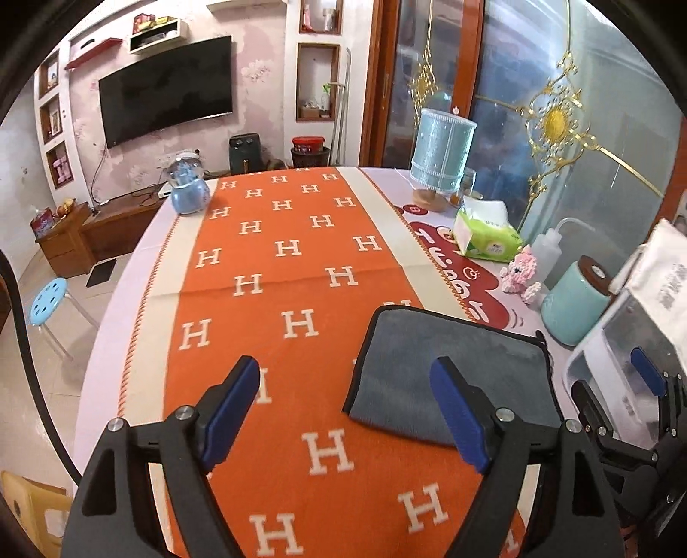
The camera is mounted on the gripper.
Order the orange H-patterned cloth @ (275,275) and the grey towel @ (488,365) by distance to the camera: which is closest? -> grey towel
what depth is the snow globe @ (187,189) at
Use cm. -> 51.9
Is the spot at pixel (489,353) nearer to the point the photo was taken from than the spot at pixel (428,456)? (yes/no) -> No.
